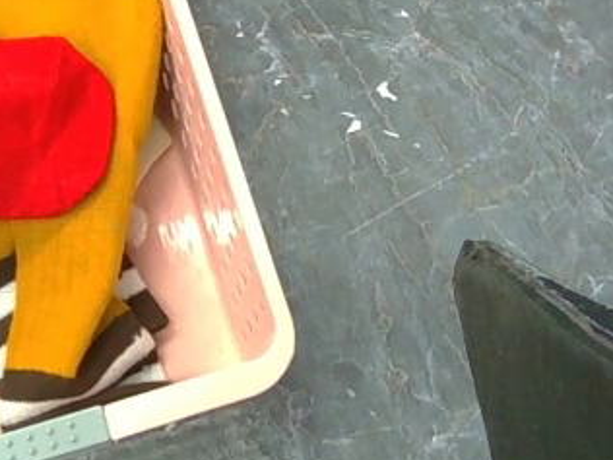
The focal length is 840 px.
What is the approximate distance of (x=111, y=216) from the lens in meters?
0.312

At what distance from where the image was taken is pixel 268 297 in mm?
278

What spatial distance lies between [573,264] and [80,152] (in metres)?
0.223

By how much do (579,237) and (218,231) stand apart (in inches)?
6.72

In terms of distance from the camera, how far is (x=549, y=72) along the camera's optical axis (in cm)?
42.3

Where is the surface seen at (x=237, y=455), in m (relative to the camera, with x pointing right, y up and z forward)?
(-0.028, -0.089, 0.342)

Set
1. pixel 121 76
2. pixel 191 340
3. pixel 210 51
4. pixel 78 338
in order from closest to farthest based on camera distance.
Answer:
pixel 78 338
pixel 121 76
pixel 191 340
pixel 210 51

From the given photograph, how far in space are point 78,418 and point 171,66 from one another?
6.06 inches

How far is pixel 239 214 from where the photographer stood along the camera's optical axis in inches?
11.30

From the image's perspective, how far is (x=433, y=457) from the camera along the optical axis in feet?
1.161

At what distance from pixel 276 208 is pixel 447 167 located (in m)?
0.083

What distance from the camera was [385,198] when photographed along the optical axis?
38.8 cm

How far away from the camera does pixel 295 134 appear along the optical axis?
39.2 centimetres

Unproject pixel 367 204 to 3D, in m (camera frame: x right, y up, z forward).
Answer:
(0.027, 0.012, 0.386)

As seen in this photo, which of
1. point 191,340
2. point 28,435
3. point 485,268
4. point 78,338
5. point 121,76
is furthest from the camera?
point 191,340

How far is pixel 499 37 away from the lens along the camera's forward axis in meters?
0.426

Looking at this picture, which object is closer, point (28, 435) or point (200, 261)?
point (28, 435)

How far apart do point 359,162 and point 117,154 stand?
12.2 cm

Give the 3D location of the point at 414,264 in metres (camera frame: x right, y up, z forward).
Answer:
(0.046, -0.015, 0.380)

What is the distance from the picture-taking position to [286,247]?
1.225ft

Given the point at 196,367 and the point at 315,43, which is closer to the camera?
the point at 196,367

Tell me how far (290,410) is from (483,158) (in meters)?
0.149
